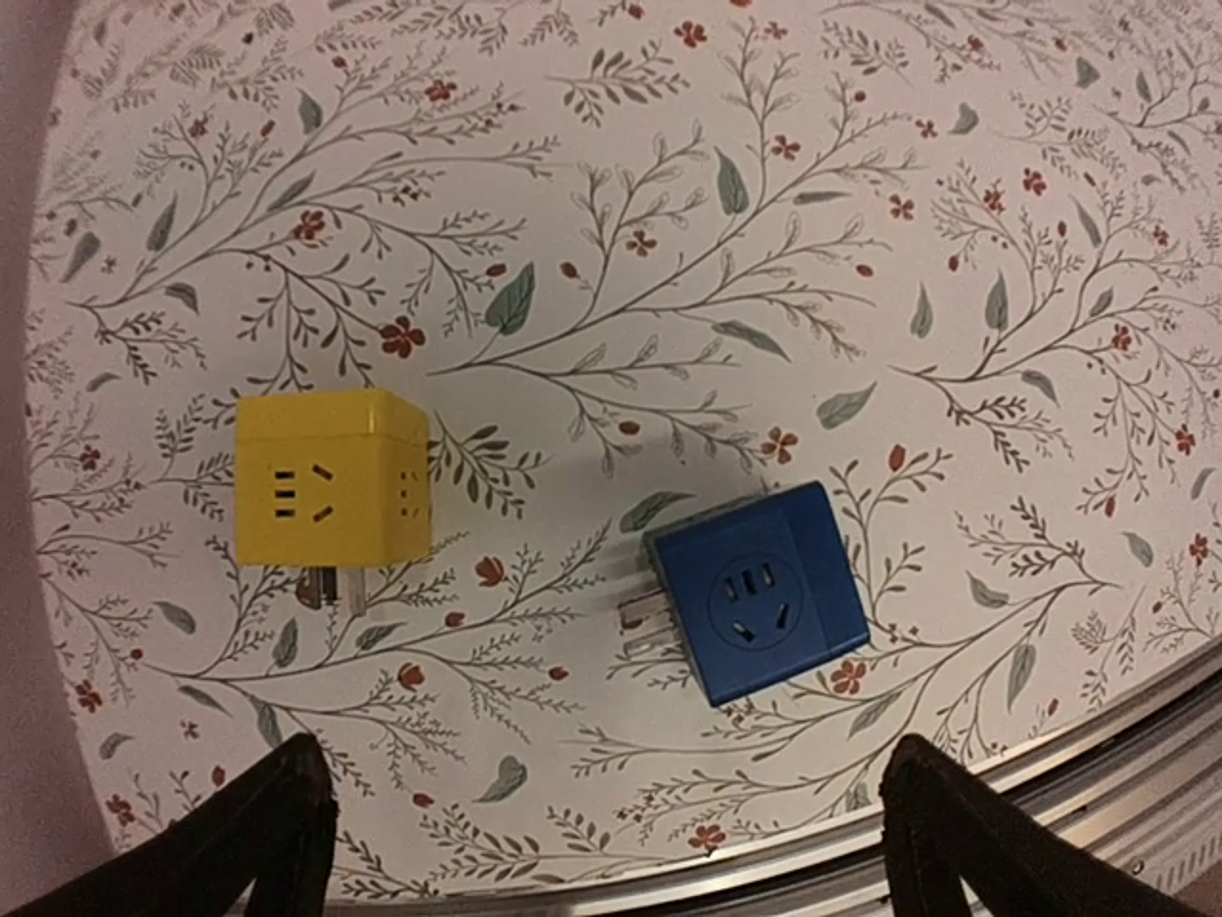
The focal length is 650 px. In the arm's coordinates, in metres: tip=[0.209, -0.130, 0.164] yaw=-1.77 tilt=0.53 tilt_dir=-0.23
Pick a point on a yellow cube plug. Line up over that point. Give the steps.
Yellow cube plug: at (333, 463)
Spot straight below the gripper: (598, 619)
Gap right in the picture ≈ -0.087 m
Gap up in the picture ≈ 0.058 m
Picture right, in the arm's axes = (cos(yaw), sin(yaw)) = (cos(-1.77), sin(-1.77)) = (-0.198, -0.980)
Picture up, in the arm's axes = (-sin(yaw), cos(yaw)) = (0.980, -0.198)
Move = gap right × picture right + gap up × picture up = -0.087 × (-0.198, -0.980) + 0.058 × (0.980, -0.198) = (0.074, 0.074) m
New position = tip + move = (0.209, -0.130) + (0.074, 0.074) = (0.283, -0.056) m
Distance to move = √(0.074² + 0.074²) = 0.105 m
Lined up already (within 0.02 m)? 0.105 ≥ 0.02, so no
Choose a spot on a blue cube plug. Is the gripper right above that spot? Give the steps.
Blue cube plug: at (757, 577)
Spot straight below the gripper: (598, 619)
Gap right in the picture ≈ 0.050 m
Gap up in the picture ≈ 0.022 m
Picture right, in the arm's axes = (cos(yaw), sin(yaw)) = (cos(-1.77), sin(-1.77)) = (-0.198, -0.980)
Picture up, in the arm's axes = (-sin(yaw), cos(yaw)) = (0.980, -0.198)
Move = gap right × picture right + gap up × picture up = 0.050 × (-0.198, -0.980) + 0.022 × (0.980, -0.198) = (0.012, -0.053) m
New position = tip + move = (0.209, -0.130) + (0.012, -0.053) = (0.221, -0.183) m
Distance to move = √(0.012² + (-0.053)²) = 0.054 m
Lined up (within 0.02 m)? 0.054 ≥ 0.02, so no
